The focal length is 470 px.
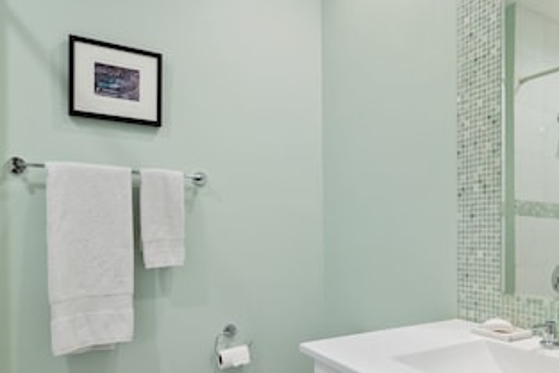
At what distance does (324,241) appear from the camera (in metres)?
2.21

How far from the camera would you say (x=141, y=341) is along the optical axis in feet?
6.05

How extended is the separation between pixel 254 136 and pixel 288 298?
0.74 meters

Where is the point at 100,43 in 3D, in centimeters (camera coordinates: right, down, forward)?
(-62, -50, 189)

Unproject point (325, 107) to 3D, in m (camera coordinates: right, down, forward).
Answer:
(0.24, -0.36, 2.25)

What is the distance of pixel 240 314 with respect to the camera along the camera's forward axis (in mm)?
2018

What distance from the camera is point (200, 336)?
1.94 metres

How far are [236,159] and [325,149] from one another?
0.43 meters

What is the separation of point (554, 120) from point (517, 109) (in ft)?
0.39

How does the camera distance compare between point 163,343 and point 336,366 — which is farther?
point 163,343

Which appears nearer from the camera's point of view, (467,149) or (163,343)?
(467,149)

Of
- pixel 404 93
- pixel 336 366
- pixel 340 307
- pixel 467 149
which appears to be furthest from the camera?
pixel 340 307

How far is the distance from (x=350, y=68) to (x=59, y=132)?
114cm

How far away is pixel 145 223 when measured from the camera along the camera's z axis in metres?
1.83

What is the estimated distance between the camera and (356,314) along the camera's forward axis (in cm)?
191

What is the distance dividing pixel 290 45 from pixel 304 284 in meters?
1.10

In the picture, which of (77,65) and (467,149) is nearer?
(467,149)

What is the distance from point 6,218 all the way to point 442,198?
1.46 meters

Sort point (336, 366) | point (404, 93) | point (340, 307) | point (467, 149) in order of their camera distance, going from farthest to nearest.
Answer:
1. point (340, 307)
2. point (404, 93)
3. point (467, 149)
4. point (336, 366)

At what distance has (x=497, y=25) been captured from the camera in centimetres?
134

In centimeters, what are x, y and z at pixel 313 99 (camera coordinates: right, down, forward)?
(18, -40, 227)

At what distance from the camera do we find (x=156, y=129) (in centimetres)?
196

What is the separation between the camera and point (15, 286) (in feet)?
5.67
